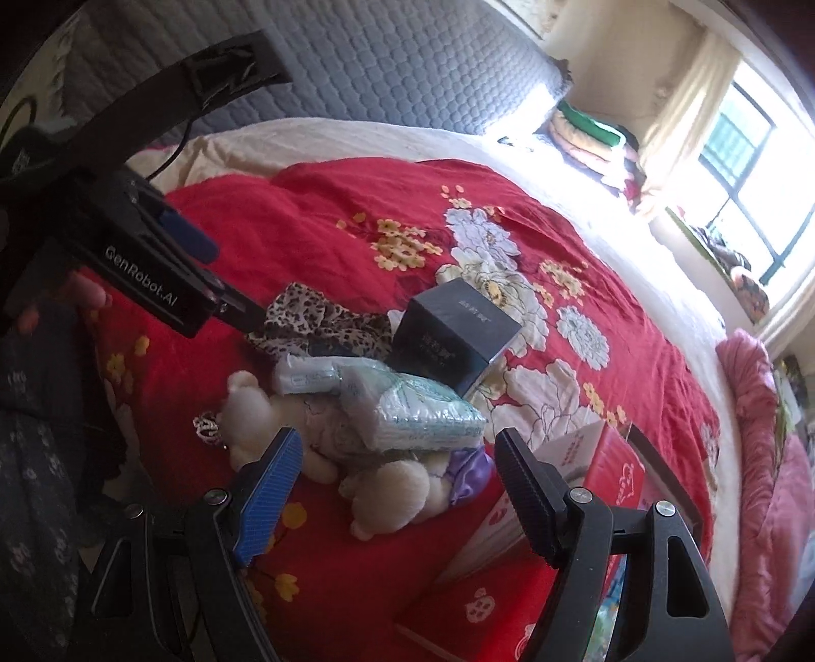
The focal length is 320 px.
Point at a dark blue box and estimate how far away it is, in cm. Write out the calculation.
Position in the image: (449, 335)
Opposite edges: (406, 306), (485, 369)
Span in the image = √((485 - 406)² + (369 - 306)²) = 101 px
Physical span ≈ 7.3 cm
Depth = focal length · physical span / span in the image = 320 · 7.3 / 101 = 23.1 cm
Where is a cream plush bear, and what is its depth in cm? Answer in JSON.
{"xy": [254, 413], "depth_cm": 16.4}
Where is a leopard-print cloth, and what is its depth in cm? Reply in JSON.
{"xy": [316, 320], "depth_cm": 24.7}
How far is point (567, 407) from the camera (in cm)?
28.6
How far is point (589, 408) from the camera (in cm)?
29.9
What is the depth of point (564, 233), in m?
0.541
